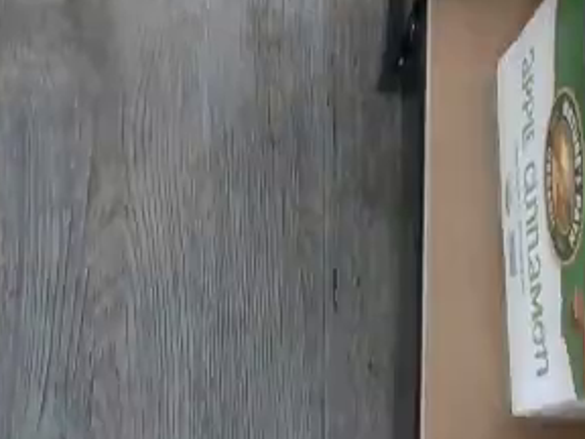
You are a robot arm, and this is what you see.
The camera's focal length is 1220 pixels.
**The surface at (x=210, y=303) from the surface at (x=370, y=86), distance? In millimeters, please. Tell me briefly.**
My estimate is 114 mm.

**Please give distance of the surface at (x=571, y=76) from the surface at (x=185, y=299). In millimeters, please. Tell me briefly.**
~209 mm

**So which is further, the surface at (x=210, y=303) or the surface at (x=431, y=212)? Tell me briefly.**
The surface at (x=210, y=303), it's more distant.

